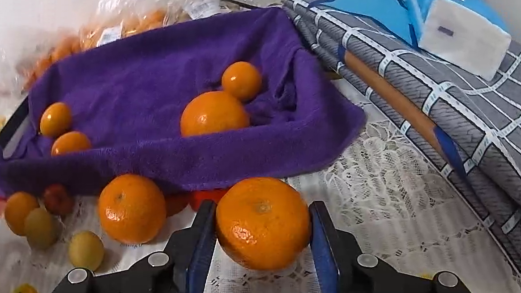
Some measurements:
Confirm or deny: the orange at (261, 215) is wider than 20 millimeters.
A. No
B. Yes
B
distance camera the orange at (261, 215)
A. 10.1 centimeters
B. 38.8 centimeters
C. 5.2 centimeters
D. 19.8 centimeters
A
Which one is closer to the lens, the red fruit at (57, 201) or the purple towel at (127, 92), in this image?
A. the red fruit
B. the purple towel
A
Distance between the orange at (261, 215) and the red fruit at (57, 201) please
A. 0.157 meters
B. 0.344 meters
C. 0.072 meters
A
